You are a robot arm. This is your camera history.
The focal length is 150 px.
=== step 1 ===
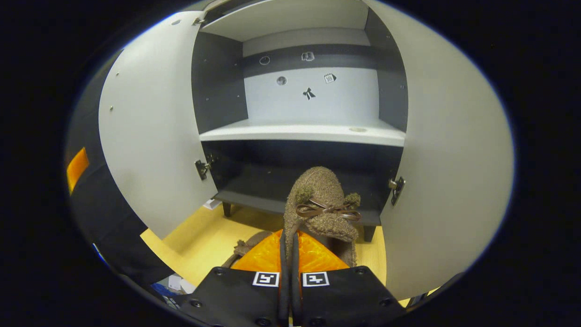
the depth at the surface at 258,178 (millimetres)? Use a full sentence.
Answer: The estimated depth of the surface at 258,178 from the camera is 487 millimeters.
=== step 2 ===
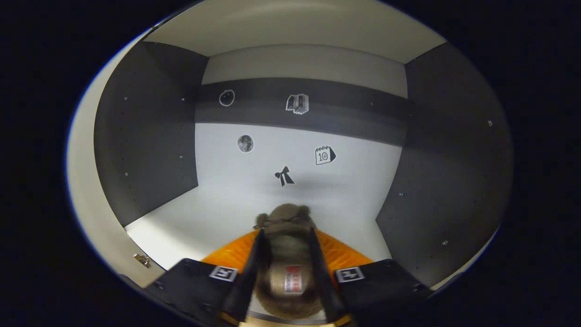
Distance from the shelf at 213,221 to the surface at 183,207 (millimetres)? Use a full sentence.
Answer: Measured in 3D, the distance from the surface at 183,207 to the shelf at 213,221 is 97 millimeters.
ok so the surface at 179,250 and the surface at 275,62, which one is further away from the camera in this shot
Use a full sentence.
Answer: For the surface at 179,250 versus the surface at 275,62, the deeper object is the surface at 275,62.
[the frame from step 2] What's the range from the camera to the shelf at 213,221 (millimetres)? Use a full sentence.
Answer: Measured from the camera, the shelf at 213,221 is 255 millimeters away.
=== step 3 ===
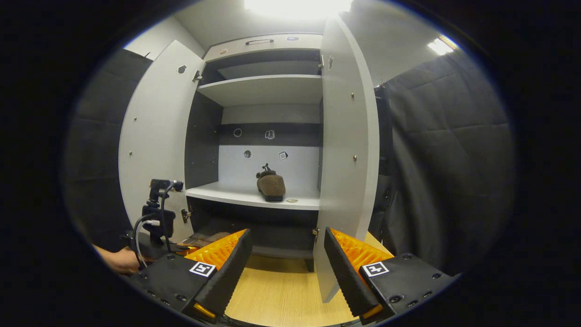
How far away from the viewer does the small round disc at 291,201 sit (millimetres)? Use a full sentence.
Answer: The small round disc at 291,201 appears at a camera distance of 456 millimeters.
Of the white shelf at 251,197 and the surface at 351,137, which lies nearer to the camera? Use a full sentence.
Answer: Looking at the white shelf at 251,197 and the surface at 351,137, what sits nearer the lens is the surface at 351,137.
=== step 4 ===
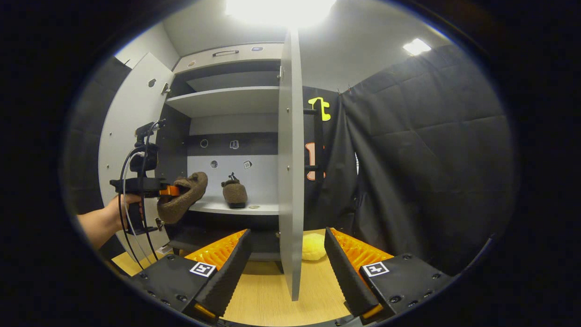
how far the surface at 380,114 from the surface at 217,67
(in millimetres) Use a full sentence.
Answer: The straight-line distance between the surface at 380,114 and the surface at 217,67 is 964 millimeters.
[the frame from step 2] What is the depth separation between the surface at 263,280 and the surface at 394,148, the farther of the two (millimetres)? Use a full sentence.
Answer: The extra depth of the surface at 394,148 over the surface at 263,280 is 164 millimeters.
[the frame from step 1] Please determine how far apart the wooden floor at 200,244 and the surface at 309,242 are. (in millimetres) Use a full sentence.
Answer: The segment joining the wooden floor at 200,244 and the surface at 309,242 has a length of 425 millimeters.
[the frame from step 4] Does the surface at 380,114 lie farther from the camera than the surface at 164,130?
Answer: Yep
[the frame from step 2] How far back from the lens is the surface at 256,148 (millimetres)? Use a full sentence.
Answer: The photo places the surface at 256,148 at a depth of 313 millimeters.
